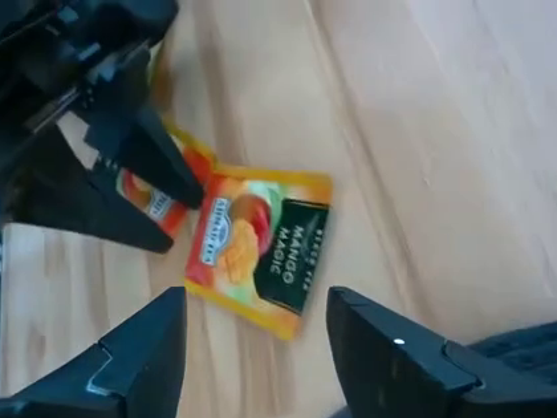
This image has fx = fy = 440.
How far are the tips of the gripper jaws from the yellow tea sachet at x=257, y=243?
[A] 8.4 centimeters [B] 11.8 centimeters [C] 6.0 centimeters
[A] 8.4 centimeters
